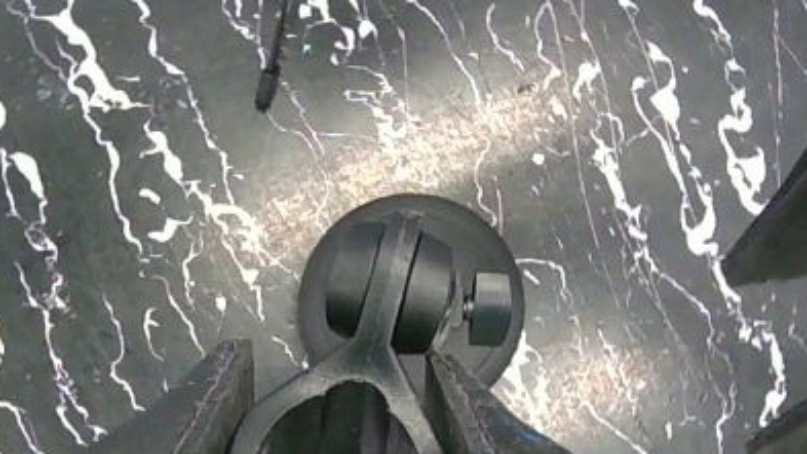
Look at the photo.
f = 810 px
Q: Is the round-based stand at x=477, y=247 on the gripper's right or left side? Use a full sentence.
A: To line up with the round-based stand at x=477, y=247, the gripper must shift right.
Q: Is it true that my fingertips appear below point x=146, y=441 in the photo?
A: No.
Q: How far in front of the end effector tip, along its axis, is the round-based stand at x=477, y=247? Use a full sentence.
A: The remaining forward travel before the fingers are even with the round-based stand at x=477, y=247 is 7.9 in.
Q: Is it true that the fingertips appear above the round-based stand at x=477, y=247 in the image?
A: No.
